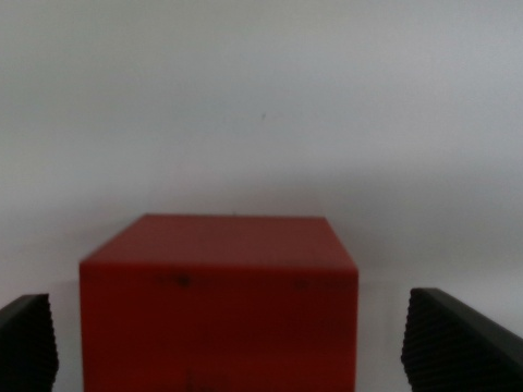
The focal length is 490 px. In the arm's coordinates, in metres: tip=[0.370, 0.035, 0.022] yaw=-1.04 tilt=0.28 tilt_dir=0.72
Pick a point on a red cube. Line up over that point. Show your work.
Red cube: at (219, 299)
Spot straight below the gripper: (236, 331)
Error right in the picture ≈ -0.003 m
Error up in the picture ≈ 0.015 m
Picture right, in the arm's axes = (cos(yaw), sin(yaw)) = (cos(-1.04), sin(-1.04)) = (0.506, -0.862)
Picture up, in the arm's axes = (-sin(yaw), cos(yaw)) = (0.862, 0.506)
Move = error right * picture right + error up * picture up = -0.003 * (0.506, -0.862) + 0.015 * (0.862, 0.506) = (0.011, 0.010) m
Target = tip + move = (0.370, 0.035) + (0.011, 0.010) = (0.381, 0.045) m
Distance to move = sqrt(0.011^2 + 0.010^2) = 0.015 m
Lined up before the move (within 0.02 m)? 0.015 < 0.02, so yes
